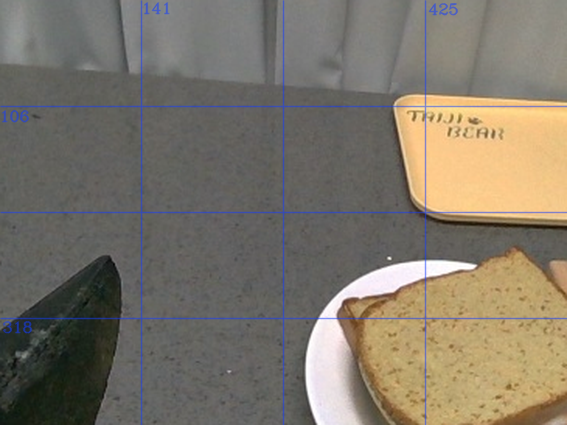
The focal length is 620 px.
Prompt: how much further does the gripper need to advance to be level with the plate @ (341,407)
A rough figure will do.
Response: Approx. 17 cm.

